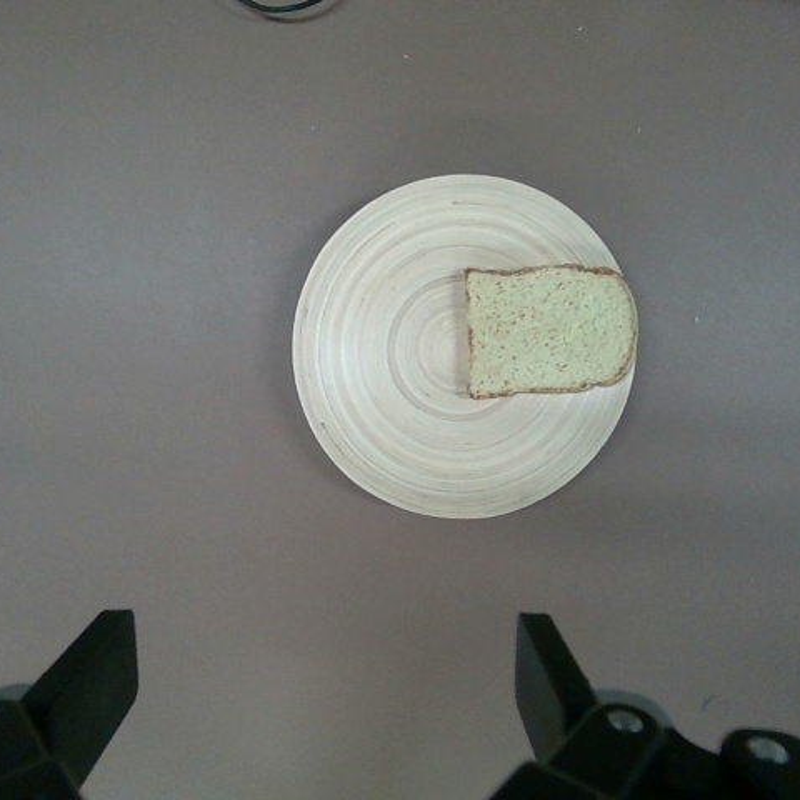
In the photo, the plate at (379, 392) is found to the right of the gripper.
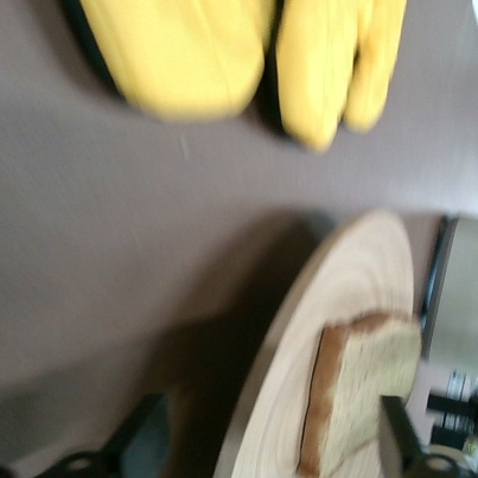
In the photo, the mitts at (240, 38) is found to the left of the gripper.
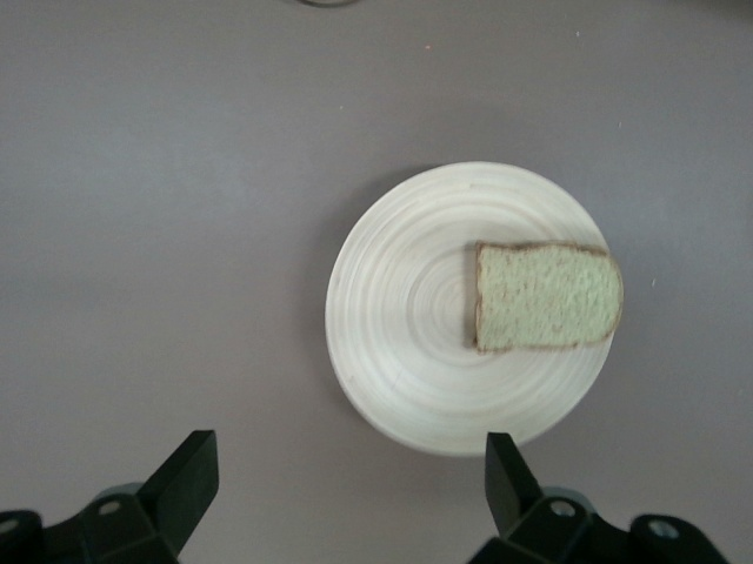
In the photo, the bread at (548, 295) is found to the right of the gripper.
